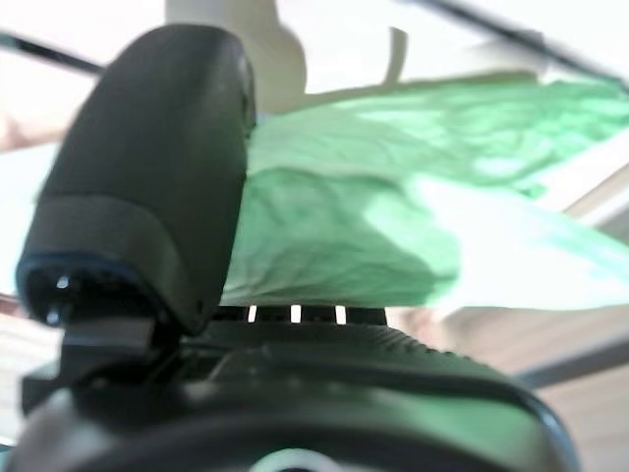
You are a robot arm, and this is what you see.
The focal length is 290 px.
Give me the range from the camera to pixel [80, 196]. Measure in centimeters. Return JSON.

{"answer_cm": 5.2}

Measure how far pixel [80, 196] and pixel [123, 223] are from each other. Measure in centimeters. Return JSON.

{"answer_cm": 1.0}

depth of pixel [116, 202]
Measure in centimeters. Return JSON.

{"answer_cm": 5.2}

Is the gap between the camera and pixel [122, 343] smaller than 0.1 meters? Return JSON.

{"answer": true}

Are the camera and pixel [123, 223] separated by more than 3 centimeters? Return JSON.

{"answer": true}

